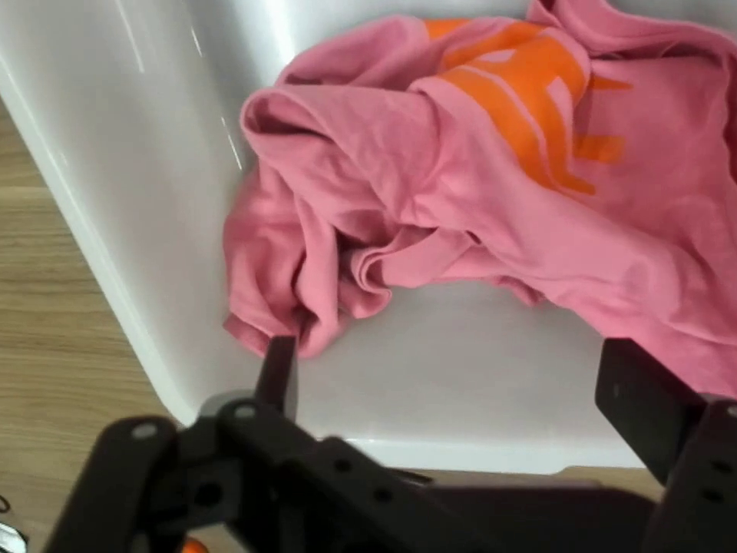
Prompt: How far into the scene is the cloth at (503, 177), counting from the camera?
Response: roughly 203 millimeters

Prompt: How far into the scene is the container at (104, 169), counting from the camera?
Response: roughly 212 millimeters

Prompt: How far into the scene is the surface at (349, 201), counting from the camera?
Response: roughly 232 millimeters

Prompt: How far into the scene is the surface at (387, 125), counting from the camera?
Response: roughly 212 millimeters

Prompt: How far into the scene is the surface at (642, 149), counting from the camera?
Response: roughly 220 millimeters

